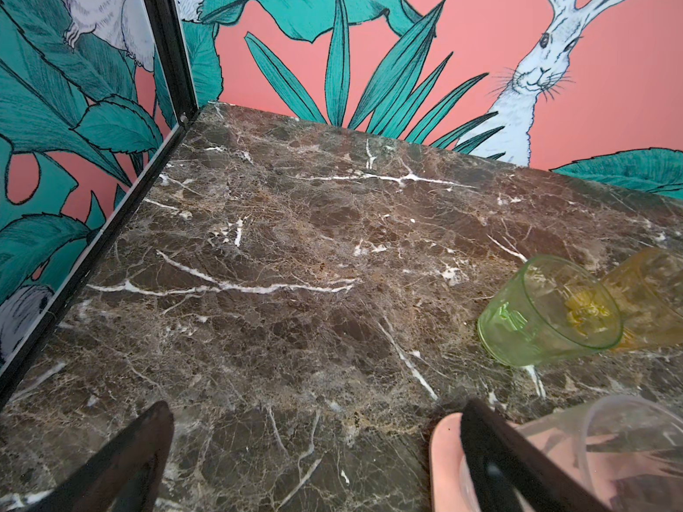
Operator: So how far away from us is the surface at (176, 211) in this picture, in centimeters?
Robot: The depth is 35 cm.
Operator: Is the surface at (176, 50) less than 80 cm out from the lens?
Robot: Yep
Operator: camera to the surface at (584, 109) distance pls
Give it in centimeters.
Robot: The camera is 47 cm from the surface at (584, 109).
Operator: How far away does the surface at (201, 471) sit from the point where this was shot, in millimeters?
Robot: Estimated at 228 mm.
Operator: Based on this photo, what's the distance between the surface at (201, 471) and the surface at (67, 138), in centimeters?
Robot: About 34 cm.
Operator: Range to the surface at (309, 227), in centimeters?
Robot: Depth: 38 cm.
